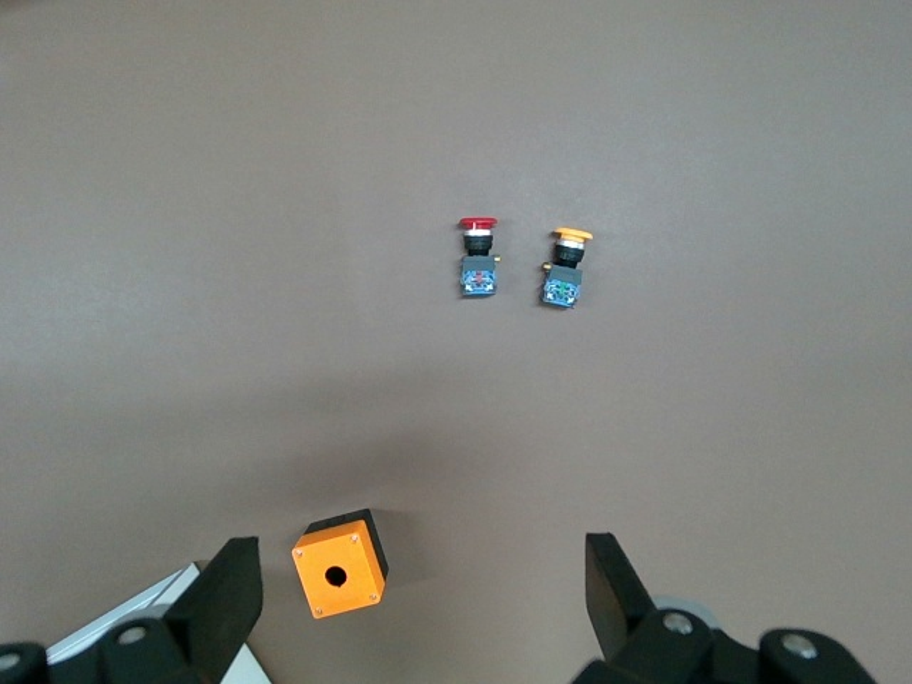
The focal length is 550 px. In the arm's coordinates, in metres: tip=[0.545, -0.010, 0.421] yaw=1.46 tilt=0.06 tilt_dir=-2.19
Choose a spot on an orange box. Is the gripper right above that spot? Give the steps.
Orange box: at (339, 562)
Going straight down, the gripper lands at: (466, 365)
Gap right in the picture ≈ -0.127 m
Gap up in the picture ≈ -0.189 m
Picture right, in the arm's axes = (cos(yaw), sin(yaw)) = (cos(1.46), sin(1.46)) = (0.111, 0.994)
Picture up, in the arm's axes = (-sin(yaw), cos(yaw)) = (-0.994, 0.111)
Move = gap right × picture right + gap up × picture up = -0.127 × (0.111, 0.994) + (-0.189) × (-0.994, 0.111) = (0.174, -0.147) m
Goal = tip + move = (0.545, -0.010) + (0.174, -0.147) = (0.719, -0.157) m
Distance to move = √(0.174² + (-0.147)²) = 0.228 m
Lined up (within 0.02 m)? 0.228 ≥ 0.02, so no
